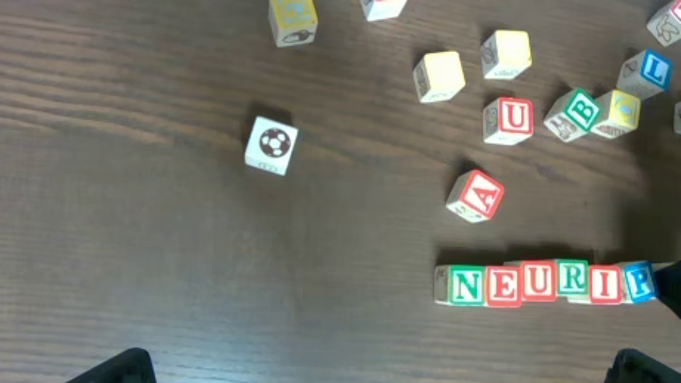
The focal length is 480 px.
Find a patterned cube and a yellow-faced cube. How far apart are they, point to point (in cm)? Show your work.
Patterned cube: at (507, 49), depth ≈ 39.4 cm
Yellow-faced cube: at (293, 15), depth ≈ 35.5 cm
Offset in the image plane ≈ 17.0 cm
Depth offset = 39.4 - 35.5 = 3.9 cm
Straight-line distance = √(offset in the image plane² + depth offset²) = √(17.0² + 3.9²) = 17.4 cm
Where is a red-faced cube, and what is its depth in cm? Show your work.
Pixel: (510, 111)
Edge pixels: (483, 121), (532, 121)
Size in pixels = 532 - 483 = 49 px
Physical size ≈ 3.9 cm
Depth = focal length × physical size / size in pixels = 480 × 3.9 / 49 = 38.2 cm
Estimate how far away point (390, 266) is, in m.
0.38
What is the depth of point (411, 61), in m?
0.40
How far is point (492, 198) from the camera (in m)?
0.37
